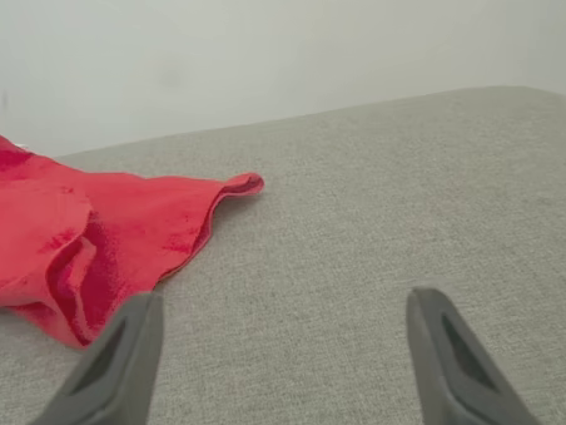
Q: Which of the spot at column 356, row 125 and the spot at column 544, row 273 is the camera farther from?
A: The spot at column 356, row 125.
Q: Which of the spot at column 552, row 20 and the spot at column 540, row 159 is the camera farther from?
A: The spot at column 552, row 20.
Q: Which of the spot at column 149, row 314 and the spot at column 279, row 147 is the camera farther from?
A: The spot at column 279, row 147.
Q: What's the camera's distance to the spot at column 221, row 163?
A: Roughly 40.5 centimetres from the viewpoint.
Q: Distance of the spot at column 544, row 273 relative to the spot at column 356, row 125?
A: Roughly 21.3 centimetres.
